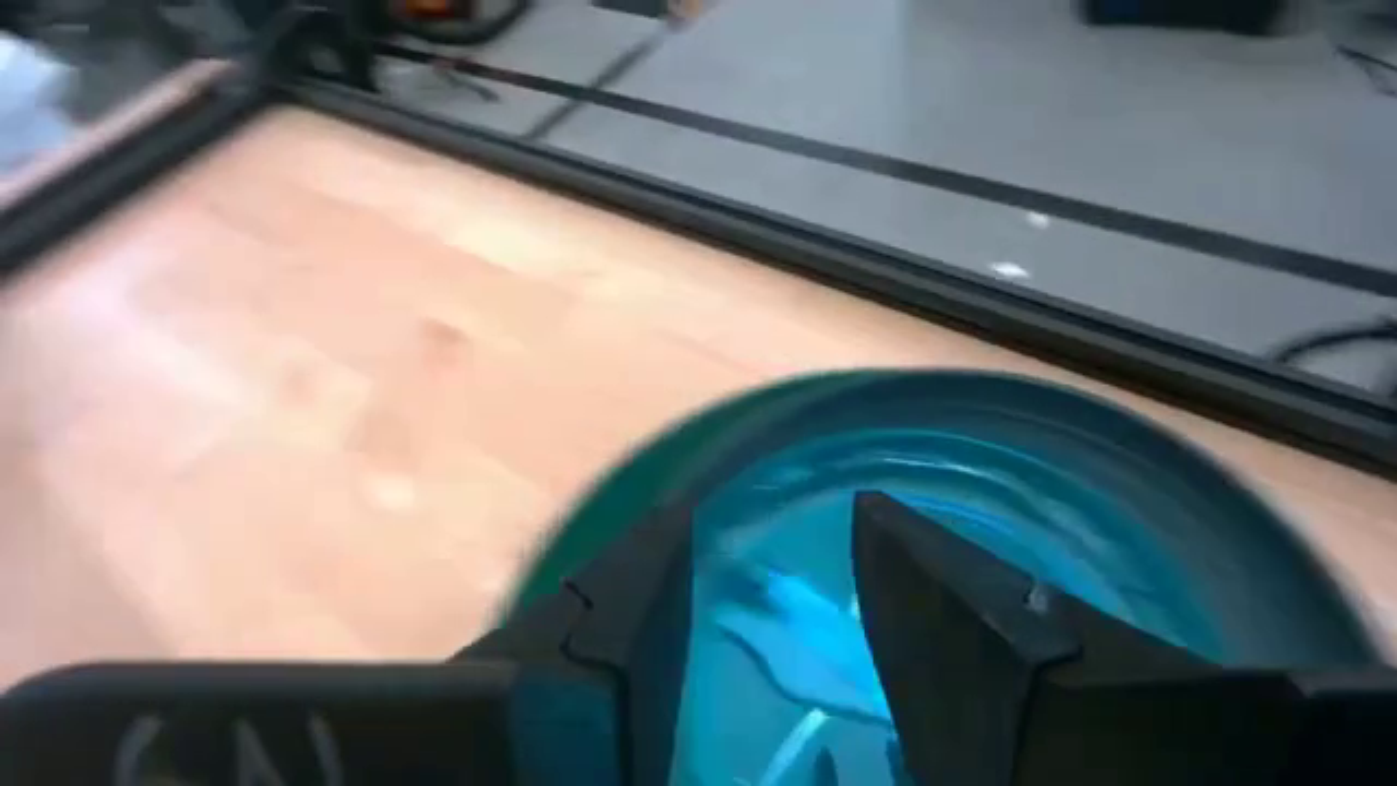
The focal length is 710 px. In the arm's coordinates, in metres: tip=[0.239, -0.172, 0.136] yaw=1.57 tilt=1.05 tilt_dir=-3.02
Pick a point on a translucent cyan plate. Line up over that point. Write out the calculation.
Translucent cyan plate: at (1027, 503)
Where the gripper would land: (822, 706)
Offset right in the image ≈ 0.065 m
Offset up in the image ≈ 0.051 m
Image right, in the arm's axes = (cos(yaw), sin(yaw)) = (cos(1.57), sin(1.57)) = (0.001, 1.000)
Image up, in the arm's axes = (-sin(yaw), cos(yaw)) = (-1.000, 0.001)
Move = offset right · image right + offset up · image up = 0.065 · (0.001, 1.000) + 0.051 · (-1.000, 0.001) = (-0.051, 0.065) m
Target = tip + move = (0.239, -0.172) + (-0.051, 0.065) = (0.188, -0.107) m
Distance to move = √((-0.051)² + 0.065²) = 0.083 m
Lined up to begin with (within 0.02 m)? 0.083 ≥ 0.02, so no
